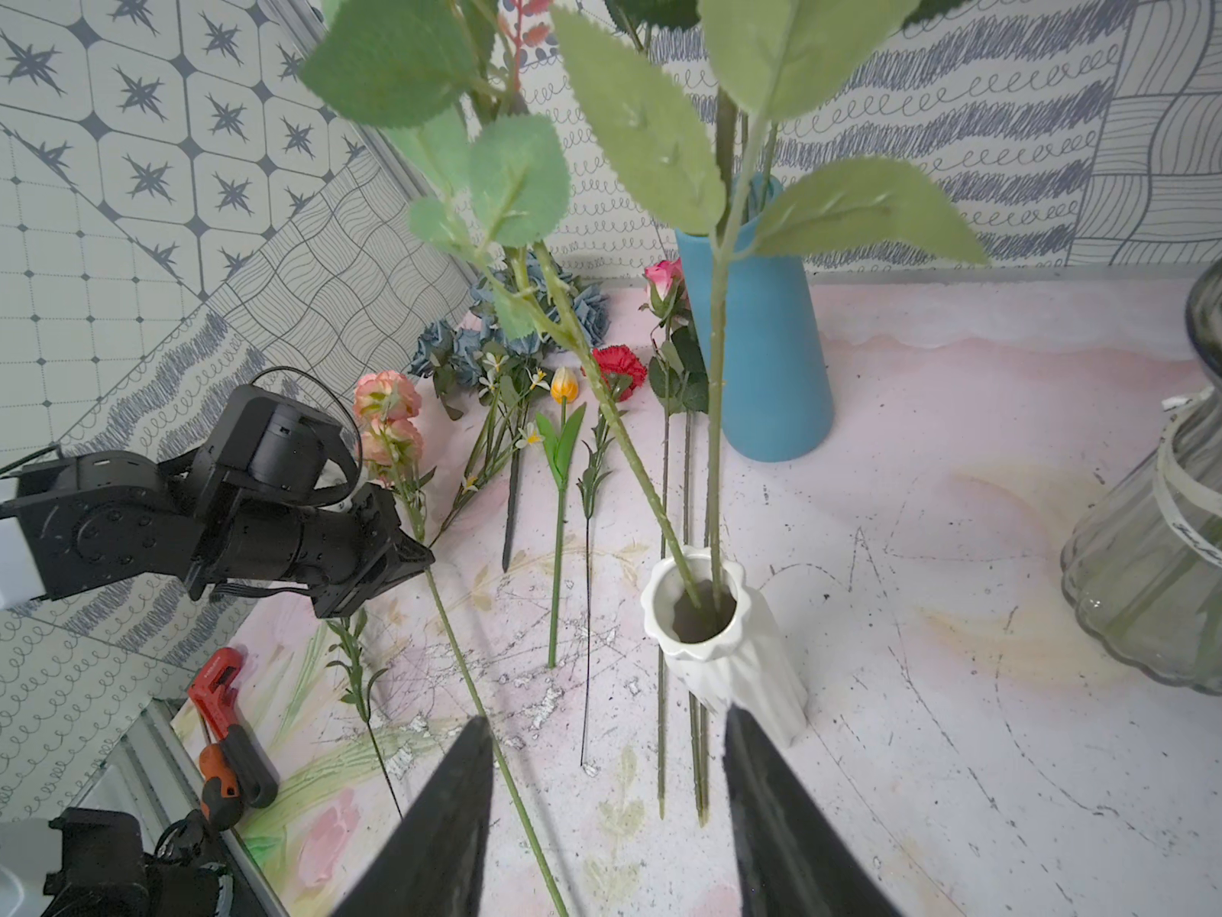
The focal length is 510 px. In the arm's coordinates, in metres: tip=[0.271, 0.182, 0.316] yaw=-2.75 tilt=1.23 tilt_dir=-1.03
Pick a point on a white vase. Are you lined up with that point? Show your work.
White vase: pixel (738, 670)
Spot straight below the gripper: (804, 886)
Gap right in the picture ≈ 0.005 m (as if seen from straight overhead; perspective puts the point's pixel left of the landing spot)
Gap up in the picture ≈ 0.063 m
Picture right, in the arm's axes = (cos(yaw), sin(yaw)) = (cos(-2.75), sin(-2.75)) = (-0.924, -0.382)
Picture up, in the arm's axes = (-sin(yaw), cos(yaw)) = (0.382, -0.924)
Move = gap right · picture right + gap up · picture up = 0.005 · (-0.924, -0.382) + 0.063 · (0.382, -0.924) = (0.019, -0.060) m
Target = tip + move = (0.271, 0.182) + (0.019, -0.060) = (0.290, 0.122) m
Length of the move = √(0.019² + (-0.060)²) = 0.063 m
Lined up (within 0.02 m)? 0.063 ≥ 0.02, so no
